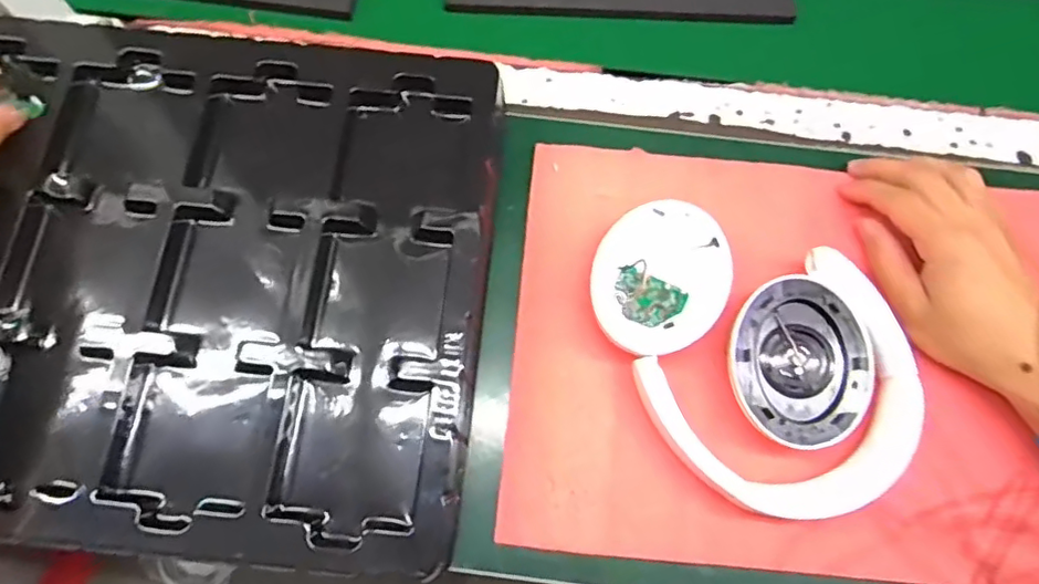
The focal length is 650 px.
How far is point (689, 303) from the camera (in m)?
0.37
